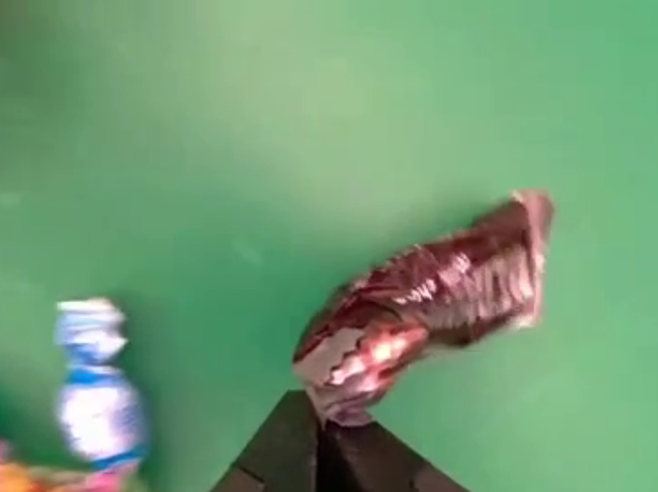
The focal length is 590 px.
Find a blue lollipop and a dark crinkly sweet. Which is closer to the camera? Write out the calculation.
Blue lollipop: at (96, 404), depth ≈ 13.9 cm
Dark crinkly sweet: at (432, 304), depth ≈ 11.0 cm
Comparison: 11.0 < 13.9
Closer: dark crinkly sweet
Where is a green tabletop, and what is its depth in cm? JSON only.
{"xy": [621, 164], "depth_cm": 14.7}
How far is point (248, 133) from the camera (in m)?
0.15
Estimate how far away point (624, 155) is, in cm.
14.7
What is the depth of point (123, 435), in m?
0.14
